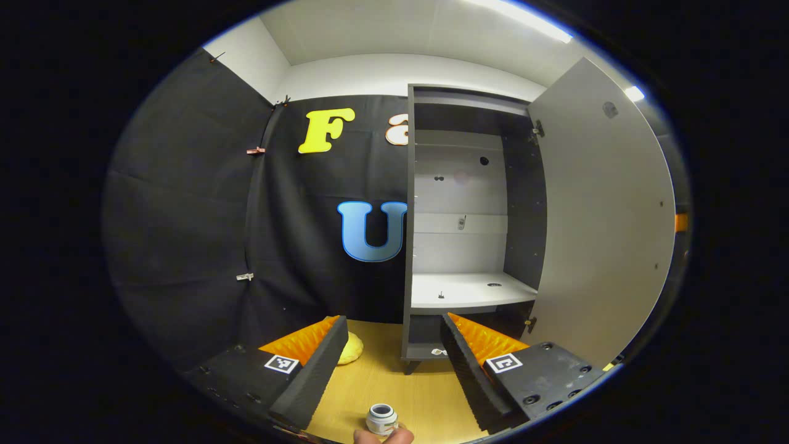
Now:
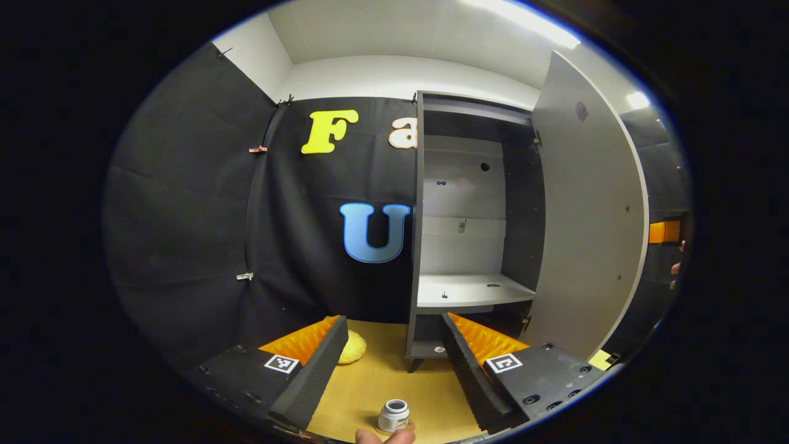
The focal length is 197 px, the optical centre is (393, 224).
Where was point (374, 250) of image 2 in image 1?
[373, 249]
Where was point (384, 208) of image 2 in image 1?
[383, 206]
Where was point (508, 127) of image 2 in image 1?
[505, 118]
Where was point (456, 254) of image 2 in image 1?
[456, 252]
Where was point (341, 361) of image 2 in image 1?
[340, 362]
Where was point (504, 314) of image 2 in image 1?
[506, 314]
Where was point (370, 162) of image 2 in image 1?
[367, 160]
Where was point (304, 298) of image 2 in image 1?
[304, 298]
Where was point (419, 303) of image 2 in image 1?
[413, 304]
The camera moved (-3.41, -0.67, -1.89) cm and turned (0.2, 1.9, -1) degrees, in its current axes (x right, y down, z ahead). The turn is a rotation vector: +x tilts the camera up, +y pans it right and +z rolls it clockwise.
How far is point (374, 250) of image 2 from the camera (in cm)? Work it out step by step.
In image 1: (373, 249)
Lens distortion: small
With the camera's turn undone = (373, 249) rotated by (-0.2, -1.9, 1) degrees = (366, 249)
Disparity in x = 366 - 374 = -8 px, too small to triangulate
Estimated depth ~ 88.9 cm
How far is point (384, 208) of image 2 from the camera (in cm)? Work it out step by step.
In image 1: (383, 206)
Lens distortion: small
With the camera's turn undone = (383, 206) rotated by (-0.2, -1.9, 1) degrees = (377, 206)
Disparity in x = 377 - 384 = -7 px, too small to triangulate
Estimated depth ~ 89.7 cm
